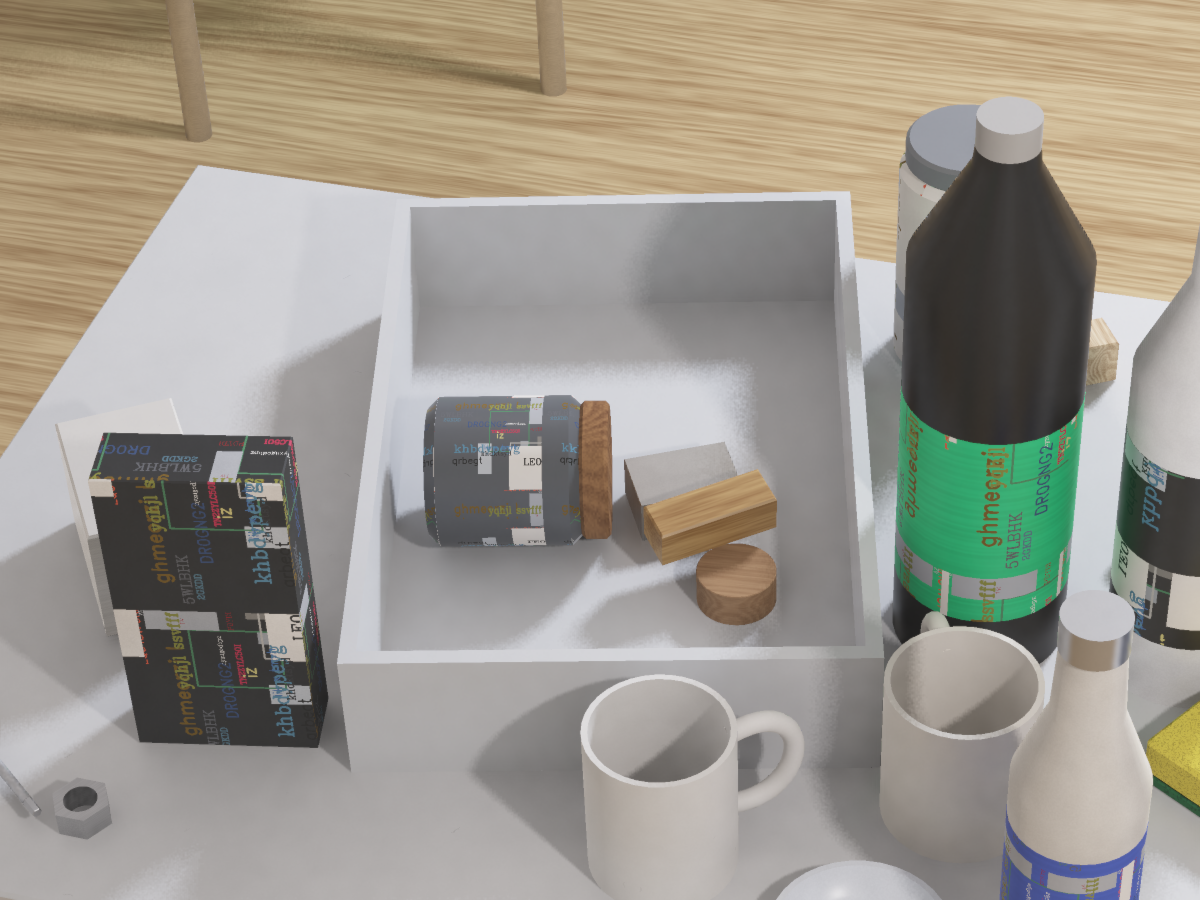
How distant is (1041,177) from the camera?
132.2 cm

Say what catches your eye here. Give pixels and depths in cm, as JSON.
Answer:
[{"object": "nut", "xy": [76, 799], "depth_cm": 143.2}, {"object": "cylinder", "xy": [736, 584], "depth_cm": 150.6}]

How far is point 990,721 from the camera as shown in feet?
4.66

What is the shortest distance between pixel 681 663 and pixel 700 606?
0.424 ft

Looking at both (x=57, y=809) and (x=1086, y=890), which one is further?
(x=57, y=809)

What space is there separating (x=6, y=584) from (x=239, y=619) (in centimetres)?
21.1

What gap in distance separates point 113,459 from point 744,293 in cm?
47.8

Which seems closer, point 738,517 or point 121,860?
point 121,860

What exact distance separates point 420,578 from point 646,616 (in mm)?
124

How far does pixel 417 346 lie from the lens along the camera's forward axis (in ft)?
5.57

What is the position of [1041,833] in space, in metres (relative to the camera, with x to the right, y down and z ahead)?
(0.185, 0.161, 1.229)

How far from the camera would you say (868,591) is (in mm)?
1422

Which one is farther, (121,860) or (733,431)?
(733,431)

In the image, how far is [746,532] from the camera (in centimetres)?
152.8

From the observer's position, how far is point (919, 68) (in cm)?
314.5

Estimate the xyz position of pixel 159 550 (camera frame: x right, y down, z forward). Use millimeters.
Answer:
(-207, 47, 1379)

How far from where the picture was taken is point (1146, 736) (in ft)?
4.74

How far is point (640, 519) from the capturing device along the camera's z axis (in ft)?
5.11
